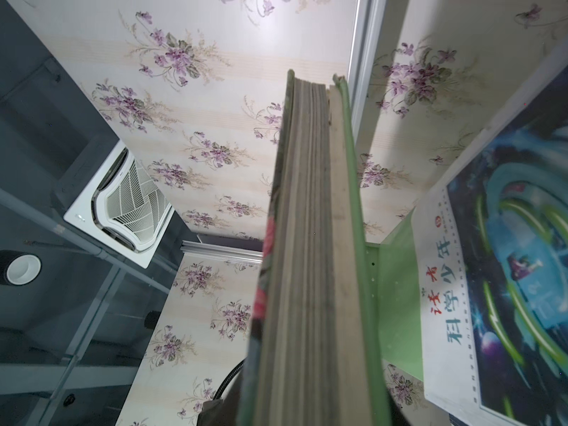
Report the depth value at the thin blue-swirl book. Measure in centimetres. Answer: 11.2 centimeters
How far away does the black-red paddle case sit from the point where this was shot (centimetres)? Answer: The camera can't see the black-red paddle case from here.
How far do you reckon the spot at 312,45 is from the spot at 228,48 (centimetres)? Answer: 13.6 centimeters
